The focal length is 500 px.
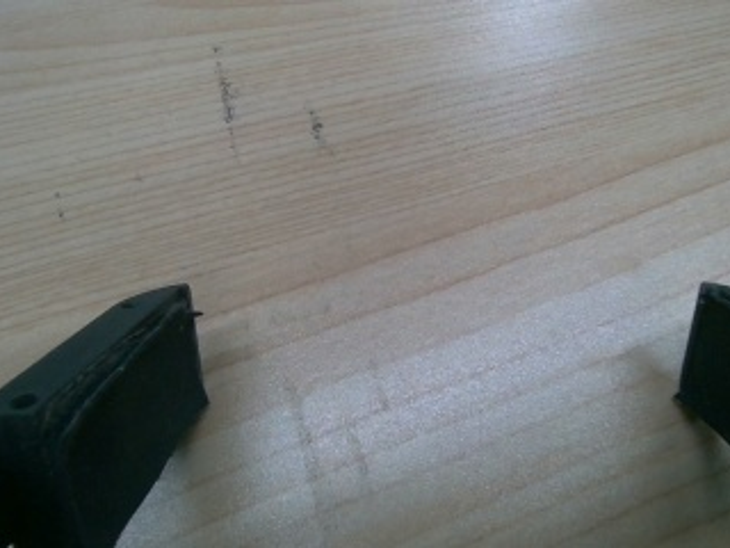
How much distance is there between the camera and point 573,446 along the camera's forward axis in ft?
0.287

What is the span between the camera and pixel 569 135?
12.0 centimetres

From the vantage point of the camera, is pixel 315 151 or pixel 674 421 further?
pixel 315 151

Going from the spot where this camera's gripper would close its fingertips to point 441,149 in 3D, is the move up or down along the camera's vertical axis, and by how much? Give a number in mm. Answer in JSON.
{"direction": "up", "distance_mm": 37}

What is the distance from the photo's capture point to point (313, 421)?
92 millimetres

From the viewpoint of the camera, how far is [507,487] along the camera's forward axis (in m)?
0.085

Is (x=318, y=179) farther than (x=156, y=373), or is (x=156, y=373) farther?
(x=318, y=179)

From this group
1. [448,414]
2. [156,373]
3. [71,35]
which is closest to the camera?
[156,373]

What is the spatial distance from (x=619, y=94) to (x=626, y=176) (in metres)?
0.027

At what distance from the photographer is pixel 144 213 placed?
114 mm

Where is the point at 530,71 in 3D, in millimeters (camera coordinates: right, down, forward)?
(44, -54, 130)

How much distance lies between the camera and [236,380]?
0.096 meters

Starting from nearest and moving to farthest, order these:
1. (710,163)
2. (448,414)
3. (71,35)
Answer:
1. (448,414)
2. (710,163)
3. (71,35)

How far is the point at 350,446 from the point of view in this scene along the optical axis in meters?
0.089

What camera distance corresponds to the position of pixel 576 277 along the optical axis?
10.2 cm

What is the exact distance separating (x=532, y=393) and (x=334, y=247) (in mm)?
50

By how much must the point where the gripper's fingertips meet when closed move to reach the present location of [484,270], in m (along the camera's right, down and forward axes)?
(0.010, -0.007, -0.008)

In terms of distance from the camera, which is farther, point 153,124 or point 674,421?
point 153,124

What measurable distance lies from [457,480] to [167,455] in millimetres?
48

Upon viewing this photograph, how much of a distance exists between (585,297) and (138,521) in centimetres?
9.3

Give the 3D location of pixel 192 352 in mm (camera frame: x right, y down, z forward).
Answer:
(-28, 13, 81)

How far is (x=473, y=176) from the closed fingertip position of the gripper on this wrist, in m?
0.031

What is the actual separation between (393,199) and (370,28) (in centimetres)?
5.9

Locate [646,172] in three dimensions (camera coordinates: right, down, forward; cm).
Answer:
(6.7, -2.4, 11.4)

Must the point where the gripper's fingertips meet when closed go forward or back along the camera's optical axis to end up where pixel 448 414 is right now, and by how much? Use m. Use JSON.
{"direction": "back", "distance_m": 0.021}

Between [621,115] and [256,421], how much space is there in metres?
0.113

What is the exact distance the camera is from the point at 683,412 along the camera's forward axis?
0.089 metres
